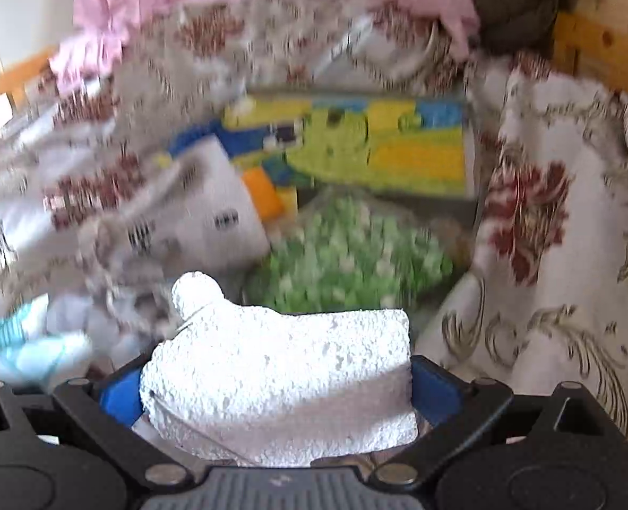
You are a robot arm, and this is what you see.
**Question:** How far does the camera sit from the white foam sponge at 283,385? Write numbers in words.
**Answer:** Eleven centimetres

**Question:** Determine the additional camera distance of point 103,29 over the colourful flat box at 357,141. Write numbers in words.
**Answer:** Thirty-one centimetres

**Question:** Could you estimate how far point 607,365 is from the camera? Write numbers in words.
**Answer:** Twenty centimetres

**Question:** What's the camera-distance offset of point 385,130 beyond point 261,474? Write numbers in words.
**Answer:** Forty-five centimetres

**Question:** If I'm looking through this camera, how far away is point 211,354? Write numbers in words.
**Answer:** Eleven centimetres

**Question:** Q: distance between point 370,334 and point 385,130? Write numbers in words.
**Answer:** Forty-four centimetres

